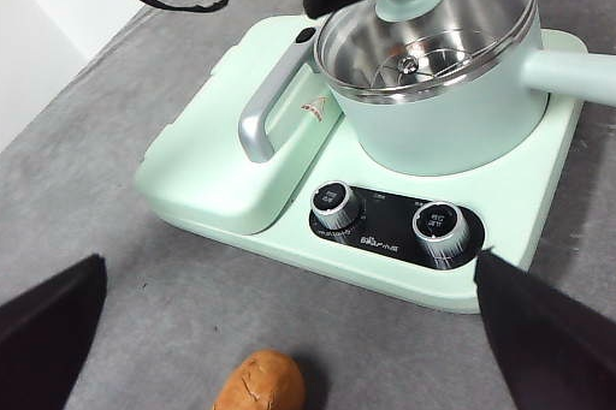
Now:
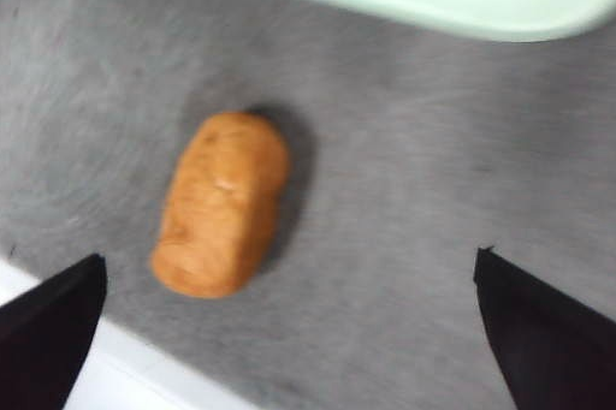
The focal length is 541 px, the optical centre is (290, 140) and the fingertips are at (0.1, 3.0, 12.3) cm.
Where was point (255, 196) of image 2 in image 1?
[274, 405]
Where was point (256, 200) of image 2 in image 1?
[275, 409]
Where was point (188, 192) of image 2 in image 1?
[229, 396]
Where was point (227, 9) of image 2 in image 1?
[285, 287]
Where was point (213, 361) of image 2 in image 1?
out of view
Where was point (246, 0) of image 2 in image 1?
[298, 282]
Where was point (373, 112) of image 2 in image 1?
[370, 366]
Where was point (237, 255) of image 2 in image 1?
out of view
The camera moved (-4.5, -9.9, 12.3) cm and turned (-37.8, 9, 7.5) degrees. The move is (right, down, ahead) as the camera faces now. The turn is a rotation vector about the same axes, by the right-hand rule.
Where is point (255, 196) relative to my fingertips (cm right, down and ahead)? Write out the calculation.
In image 1: (274, 405)
Lens distortion: small
Without the rotation = (274, 405) rotated by (37.8, -9, -7.5) degrees = (199, 35)
Disparity in y = 35 - 196 = -161 px
Pixels from centre = 35 - 140 = -105 px
Depth = (focal length * move down - pixels from centre * move ahead) / disparity = (541 * (-9.9) - (-105) * 12.3) / (-161) = (-5355.9 - (-1291.5)) / (-161) = -4064.4 / (-161) = 25.2 cm
Right of the camera = (x - centre x) * depth / focal length = (255 - 290) * 25.2 / 541 = -1.6 cm
Down from the camera = (y - centre y) * depth / focal length = (196 - 140) * 25.2 / 541 = 2.6 cm
From the fingertips = (right, down, depth) - fingertips = (-1.6, 2.6, 25.2) - (0.1, 3.0, 12.3) = (-1.7, -0.4, 12.9) cm
If I closed now, would that point be between the fingertips? no
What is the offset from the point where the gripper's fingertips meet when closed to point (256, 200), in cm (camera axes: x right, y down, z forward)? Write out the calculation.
In image 1: (275, 409)
Lens distortion: small
Without the rotation = (275, 409) rotated by (37.8, -9, -7.5) degrees = (201, 38)
Disparity in y = 38 - 200 = -162 px
Pixels from centre = 38 - 140 = -102 px
Depth = (focal length * move down - pixels from centre * move ahead) / disparity = (541 * (-9.9) - (-102) * 12.3) / (-162) = (-5355.9 - (-1254.6)) / (-162) = -4101.3 / (-162) = 25.3 cm
Right of the camera = (x - centre x) * depth / focal length = (256 - 290) * 25.3 / 541 = -1.6 cm
Down from the camera = (y - centre y) * depth / focal length = (200 - 140) * 25.3 / 541 = 2.8 cm
From the fingertips = (right, down, depth) - fingertips = (-1.6, 2.8, 25.3) - (0.1, 3.0, 12.3) = (-1.7, -0.2, 13.0) cm
If I closed now, would that point be between the fingertips? no
